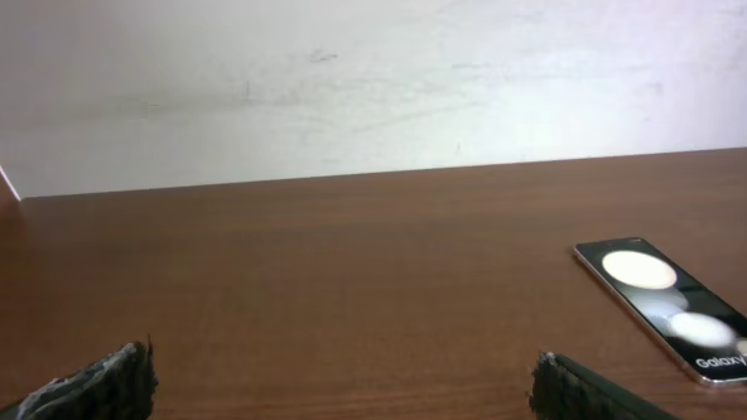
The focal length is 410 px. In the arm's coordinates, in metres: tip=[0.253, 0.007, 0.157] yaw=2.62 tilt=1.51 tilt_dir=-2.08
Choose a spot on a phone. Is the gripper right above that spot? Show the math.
Phone: pixel (697, 326)
Where the gripper would land: below the picture
Offset right in the picture ≈ 0.247 m
Offset up in the picture ≈ 0.165 m
Picture right, in the arm's axes = (cos(yaw), sin(yaw)) = (cos(2.62), sin(2.62)) = (-0.867, 0.498)
Picture up, in the arm's axes = (-sin(yaw), cos(yaw)) = (-0.498, -0.867)
Move = offset right × picture right + offset up × picture up = 0.247 × (-0.867, 0.498) + 0.165 × (-0.498, -0.867) = (-0.296, -0.020) m
New position = tip + move = (0.253, 0.007) + (-0.296, -0.020) = (-0.043, -0.013) m
Length of the move = √((-0.296)² + (-0.020)²) = 0.297 m
Lined up (within 0.02 m)? 0.297 ≥ 0.02, so no
